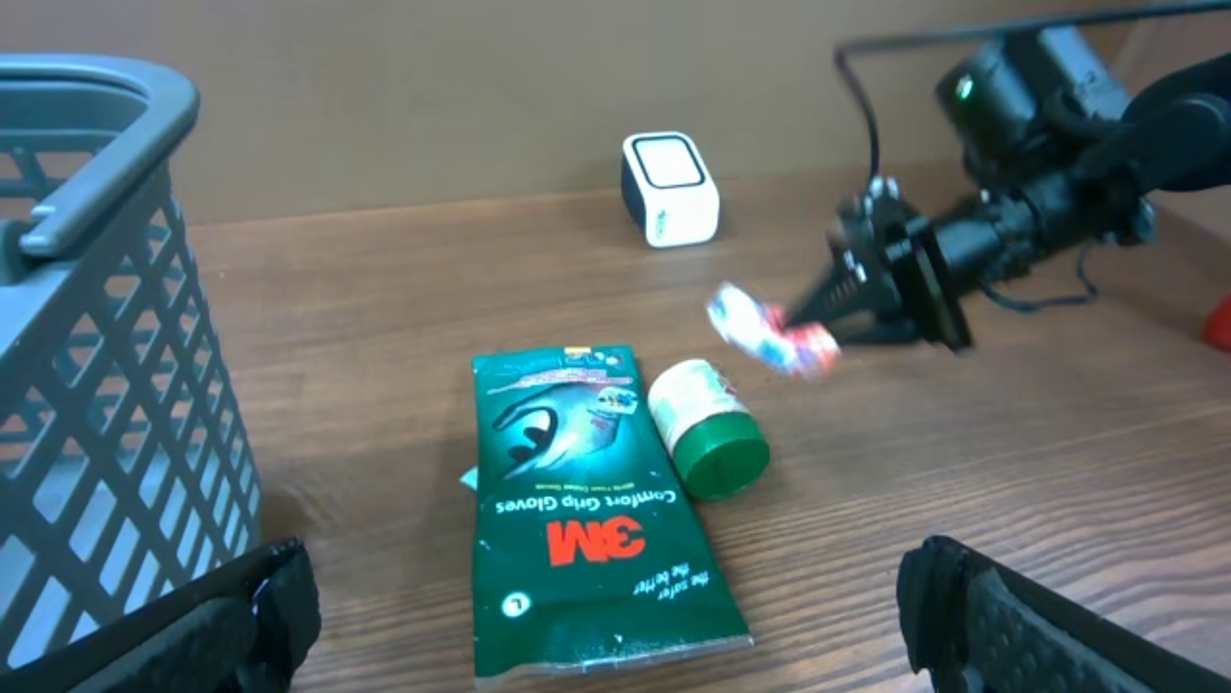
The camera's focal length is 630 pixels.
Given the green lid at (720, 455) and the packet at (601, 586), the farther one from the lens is the green lid.
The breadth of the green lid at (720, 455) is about 62 millimetres.
